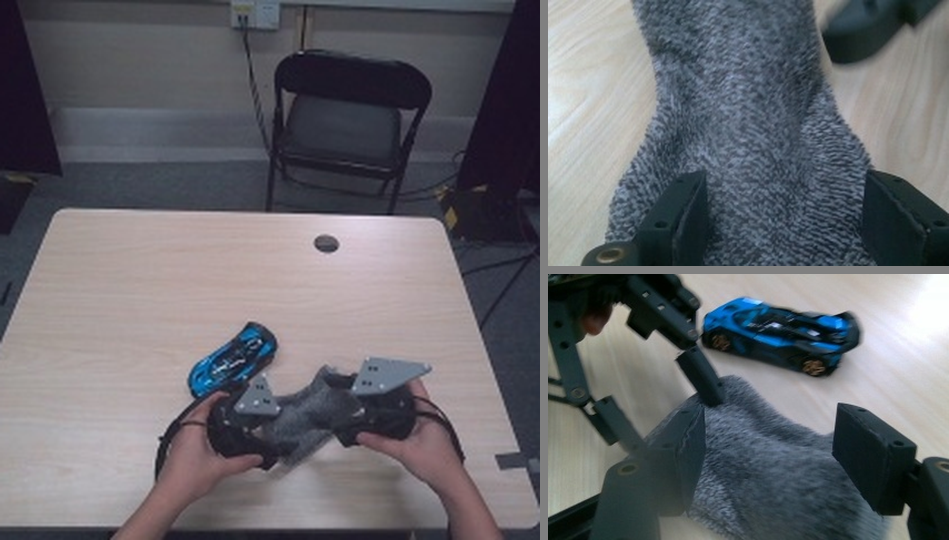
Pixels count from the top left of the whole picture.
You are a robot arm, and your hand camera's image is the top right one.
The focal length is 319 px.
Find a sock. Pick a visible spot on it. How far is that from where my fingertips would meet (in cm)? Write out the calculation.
Where the fingertips would meet: pixel (783, 196), depth ≈ 11.4 cm
Sock: pixel (753, 132), depth ≈ 10.4 cm
Ahead = object depth − fingertip depth = 10.4 − 11.4 = -1.0 cm
Right of the fingertips ≈ -1.0 cm
Down from the fingertips ≈ -2.2 cm
Distance = √(ahead² + right² + down²) = √((-1.0)² + (-1.0)² + (-2.2)²) = 2.6 cm
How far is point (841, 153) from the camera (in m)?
0.122
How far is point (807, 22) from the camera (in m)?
0.137
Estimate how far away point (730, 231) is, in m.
0.097
